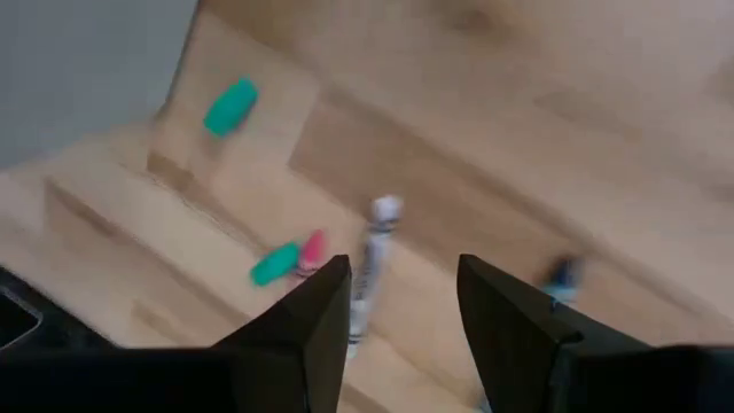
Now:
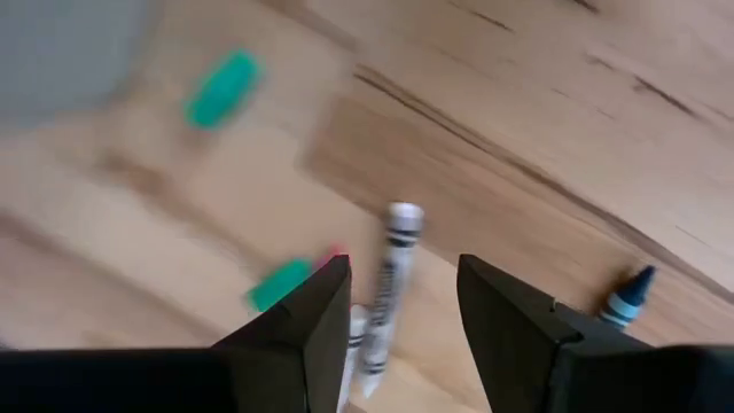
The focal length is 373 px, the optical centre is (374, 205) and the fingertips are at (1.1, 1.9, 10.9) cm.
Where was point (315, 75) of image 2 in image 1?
[300, 95]
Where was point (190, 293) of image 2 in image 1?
[208, 270]
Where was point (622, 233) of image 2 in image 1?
[557, 225]
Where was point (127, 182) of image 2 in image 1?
[163, 180]
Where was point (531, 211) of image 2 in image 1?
[483, 206]
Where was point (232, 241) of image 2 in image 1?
[241, 228]
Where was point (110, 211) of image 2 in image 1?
[151, 203]
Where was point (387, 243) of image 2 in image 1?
[368, 232]
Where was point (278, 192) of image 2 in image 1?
[275, 187]
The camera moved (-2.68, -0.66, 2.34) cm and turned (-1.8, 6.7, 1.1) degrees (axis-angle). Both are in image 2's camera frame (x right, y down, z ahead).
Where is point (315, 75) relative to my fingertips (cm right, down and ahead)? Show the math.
In image 1: (300, 95)
Lens distortion: small
Corrected for the turn = (300, 95) rotated by (1.8, -6.7, -1.1) degrees = (250, 80)
Disparity in x = 250 - 315 = -65 px
Pixels from centre = 250 - 374 = -124 px
Depth = (focal length · move right - pixels from centre · move ahead) / disparity = (373 · (-2.68) - (-124) · 2.34) / (-65) = (-999.64 - (-290.16)) / (-65) = -709.48 / (-65) = 10.9 cm
Right of the camera = (x - centre x) · depth / focal length = (315 - 374) · 10.9 / 373 = -1.7 cm
Down from the camera = (y - centre y) · depth / focal length = (75 - 205) · 10.9 / 373 = -3.8 cm
Offset = (right, down, depth) - fingertips = (-1.7, -3.8, 10.9) - (1.1, 1.9, 10.9) = (-2.8, -5.7, 0.0) cm
Between the fingers? no
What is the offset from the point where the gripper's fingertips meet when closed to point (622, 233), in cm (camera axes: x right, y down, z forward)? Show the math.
In image 1: (557, 225)
Lens distortion: small
Corrected for the turn = (557, 225) rotated by (1.8, -6.7, -1.1) degrees = (506, 210)
Disparity in x = 506 - 622 = -116 px
Pixels from centre = 506 - 374 = 132 px
Depth = (focal length · move right - pixels from centre · move ahead) / disparity = (373 · (-2.68) - 132 · 2.34) / (-116) = (-999.64 - 308.88) / (-116) = -1308.52 / (-116) = 11.3 cm
Right of the camera = (x - centre x) · depth / focal length = (622 - 374) · 11.3 / 373 = 7.5 cm
Down from the camera = (y - centre y) · depth / focal length = (233 - 205) · 11.3 / 373 = 0.8 cm
Offset = (right, down, depth) - fingertips = (7.5, 0.8, 11.3) - (1.1, 1.9, 10.9) = (6.4, -1.1, 0.4) cm
Between the fingers? no
